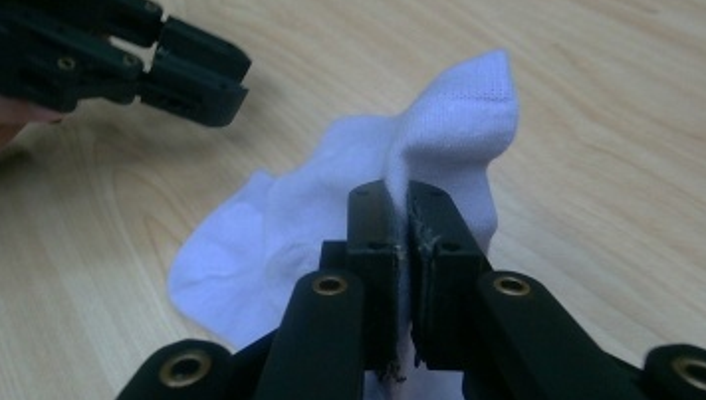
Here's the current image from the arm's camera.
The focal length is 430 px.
the spot at (0, 397) distance to camera - 17cm
farther from camera (the spot at (455, 331) vs the spot at (116, 113)) - The spot at (116, 113)
depth to the spot at (588, 210) - 18cm
camera depth of the spot at (639, 323) - 16cm
distance from the spot at (588, 82) to the spot at (455, 331) - 20cm
the spot at (588, 82) depth estimate - 22cm
